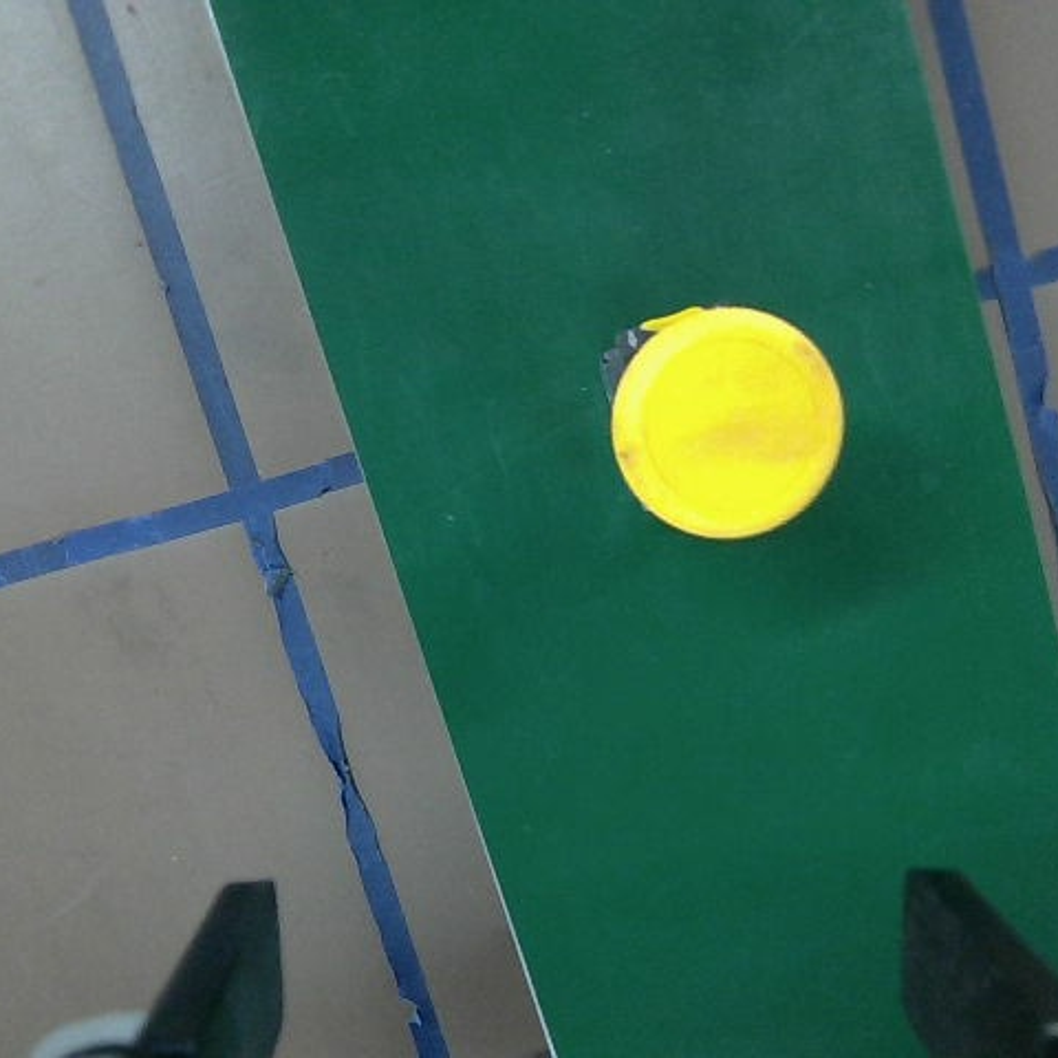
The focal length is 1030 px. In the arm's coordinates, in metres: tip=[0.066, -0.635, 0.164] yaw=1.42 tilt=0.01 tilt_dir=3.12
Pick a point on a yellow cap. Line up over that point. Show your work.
Yellow cap: pixel (728, 406)
Going straight down, the gripper lands at: (558, 724)
Gap right in the image: about 0.028 m
Gap up in the image: about 0.076 m
Image right, in the arm's axes = (cos(yaw), sin(yaw)) = (cos(1.42), sin(1.42)) = (0.150, 0.989)
Image up, in the arm's axes = (-sin(yaw), cos(yaw)) = (-0.989, 0.150)
Move = gap right * image right + gap up * image up = 0.028 * (0.150, 0.989) + 0.076 * (-0.989, 0.150) = (-0.071, 0.039) m
Goal = tip + move = (0.066, -0.635) + (-0.071, 0.039) = (-0.005, -0.596) m
Distance to move = sqrt((-0.071)^2 + 0.039^2) = 0.081 m
Already lined up (within 0.02 m)? 0.081 >= 0.02, so no
